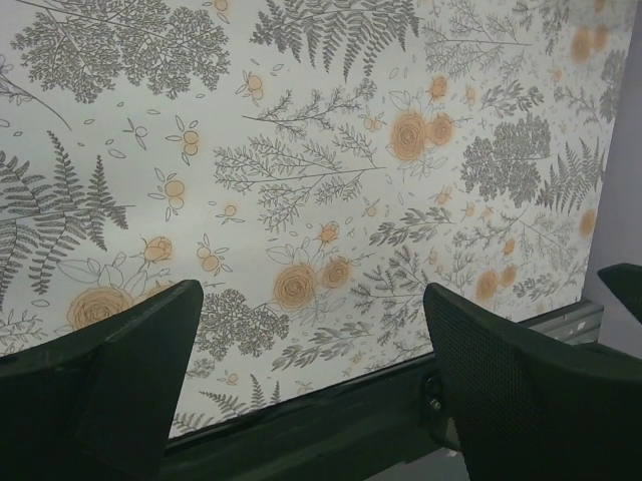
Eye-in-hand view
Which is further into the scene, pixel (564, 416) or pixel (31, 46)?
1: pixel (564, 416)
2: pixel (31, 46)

2

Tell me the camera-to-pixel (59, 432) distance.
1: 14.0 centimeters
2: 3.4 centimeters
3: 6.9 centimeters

3

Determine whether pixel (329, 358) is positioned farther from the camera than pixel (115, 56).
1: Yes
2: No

1

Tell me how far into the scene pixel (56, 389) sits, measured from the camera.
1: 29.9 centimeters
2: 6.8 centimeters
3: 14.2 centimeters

2

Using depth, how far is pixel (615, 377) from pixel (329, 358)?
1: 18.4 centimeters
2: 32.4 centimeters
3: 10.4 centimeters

2

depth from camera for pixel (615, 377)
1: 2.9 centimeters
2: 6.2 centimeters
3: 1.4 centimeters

2

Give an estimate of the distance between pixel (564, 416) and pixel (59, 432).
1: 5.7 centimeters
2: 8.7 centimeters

2

